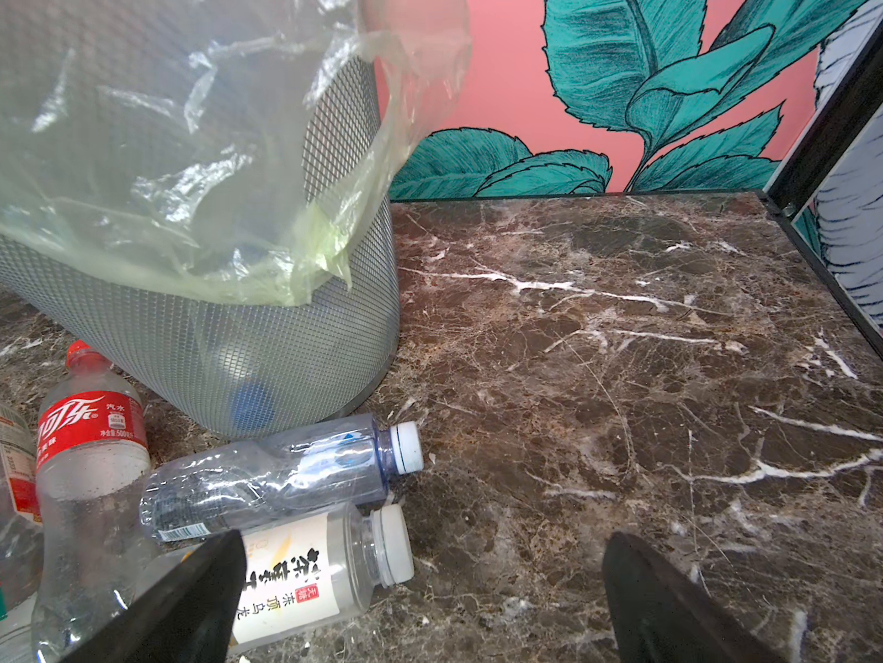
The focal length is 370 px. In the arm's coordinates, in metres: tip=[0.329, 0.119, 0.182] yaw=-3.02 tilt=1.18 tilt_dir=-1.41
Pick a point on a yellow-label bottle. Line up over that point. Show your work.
Yellow-label bottle: pixel (297, 579)
Going straight down, the gripper lands at: (446, 630)
Gap right in the image ≈ -0.074 m
Gap up in the image ≈ 0.017 m
Image right, in the arm's axes = (cos(yaw), sin(yaw)) = (cos(-3.02), sin(-3.02)) = (-0.993, -0.121)
Image up, in the arm's axes = (-sin(yaw), cos(yaw)) = (0.121, -0.993)
Move = gap right · image right + gap up · image up = -0.074 · (-0.993, -0.121) + 0.017 · (0.121, -0.993) = (0.076, -0.008) m
Goal = tip + move = (0.329, 0.119) + (0.076, -0.008) = (0.405, 0.111) m
Length of the move = √(0.076² + (-0.008)²) = 0.076 m
Lined up to begin with (within 0.02 m)? 0.076 ≥ 0.02, so no
